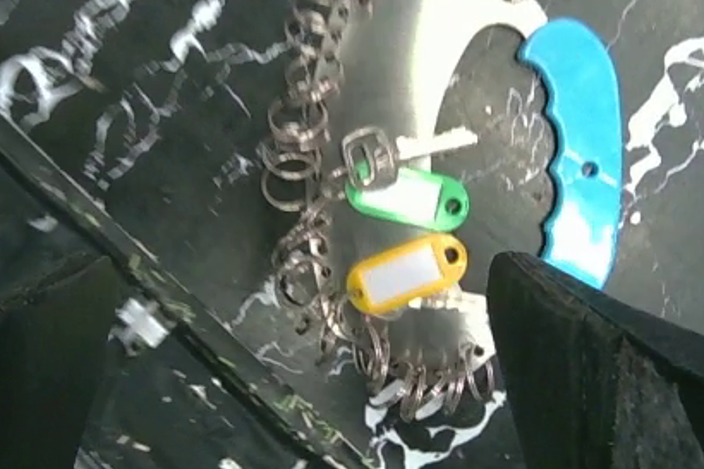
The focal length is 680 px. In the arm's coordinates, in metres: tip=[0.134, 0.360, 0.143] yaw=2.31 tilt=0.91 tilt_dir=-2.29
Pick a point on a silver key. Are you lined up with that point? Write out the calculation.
Silver key: at (373, 157)
Going straight down, the gripper lands at: (331, 223)
Gap right in the picture ≈ 0.018 m
Gap up in the picture ≈ 0.027 m
Picture right, in the arm's axes = (cos(yaw), sin(yaw)) = (cos(2.31), sin(2.31)) = (-0.674, 0.739)
Picture up, in the arm's axes = (-sin(yaw), cos(yaw)) = (-0.739, -0.674)
Move = gap right * picture right + gap up * picture up = 0.018 * (-0.674, 0.739) + 0.027 * (-0.739, -0.674) = (-0.032, -0.005) m
Goal = tip + move = (0.134, 0.360) + (-0.032, -0.005) = (0.102, 0.355) m
Length of the move = sqrt((-0.032)^2 + (-0.005)^2) = 0.032 m
Lined up (within 0.02 m)? 0.032 >= 0.02, so no
